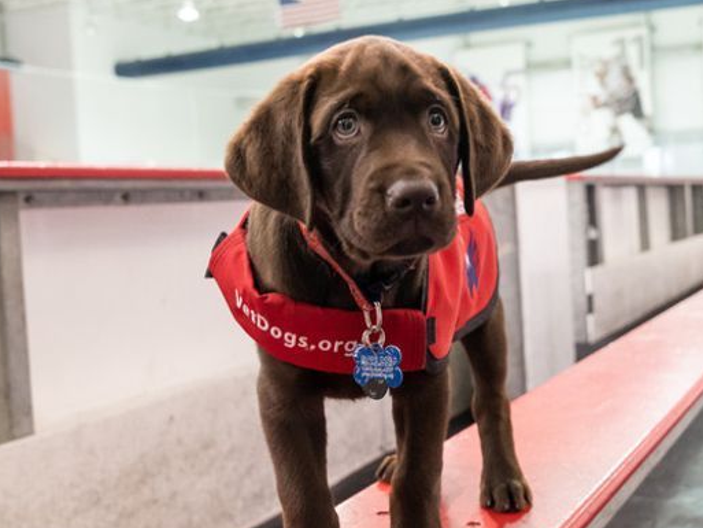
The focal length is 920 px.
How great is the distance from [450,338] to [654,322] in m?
2.13

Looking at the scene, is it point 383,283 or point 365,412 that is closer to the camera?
point 383,283

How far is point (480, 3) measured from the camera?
19179mm

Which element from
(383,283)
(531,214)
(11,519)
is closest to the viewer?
(383,283)

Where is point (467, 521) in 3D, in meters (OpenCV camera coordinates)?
(0.18, 0.39, 1.40)

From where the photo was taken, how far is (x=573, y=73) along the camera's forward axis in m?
19.7

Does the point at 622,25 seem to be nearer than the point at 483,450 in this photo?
No

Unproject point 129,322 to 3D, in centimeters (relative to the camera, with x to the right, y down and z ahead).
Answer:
(-60, 16, 264)

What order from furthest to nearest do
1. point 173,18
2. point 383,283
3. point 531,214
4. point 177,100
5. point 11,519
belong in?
point 173,18, point 177,100, point 531,214, point 11,519, point 383,283

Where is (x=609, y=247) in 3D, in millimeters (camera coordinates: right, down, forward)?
(1651, -103, 5747)

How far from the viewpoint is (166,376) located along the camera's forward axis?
9.01ft

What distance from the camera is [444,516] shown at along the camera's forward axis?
1.43 metres

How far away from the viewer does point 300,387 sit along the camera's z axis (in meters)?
1.09

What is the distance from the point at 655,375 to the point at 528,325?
198cm

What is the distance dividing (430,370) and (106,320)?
164 cm

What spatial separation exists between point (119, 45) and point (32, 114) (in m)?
11.0

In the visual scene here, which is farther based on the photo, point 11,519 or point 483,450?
point 11,519

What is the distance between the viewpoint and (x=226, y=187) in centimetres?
297

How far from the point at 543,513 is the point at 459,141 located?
61 centimetres

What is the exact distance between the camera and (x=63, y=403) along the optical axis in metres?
2.41

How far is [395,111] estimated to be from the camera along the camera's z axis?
3.46ft

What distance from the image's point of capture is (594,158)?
4.90ft

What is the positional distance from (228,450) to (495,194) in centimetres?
178
